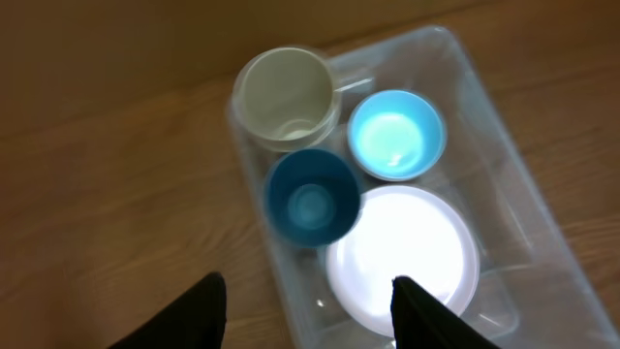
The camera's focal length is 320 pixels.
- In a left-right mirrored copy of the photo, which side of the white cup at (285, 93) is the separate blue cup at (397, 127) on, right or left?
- Left.
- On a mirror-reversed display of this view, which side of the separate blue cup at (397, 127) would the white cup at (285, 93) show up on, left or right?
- Right.
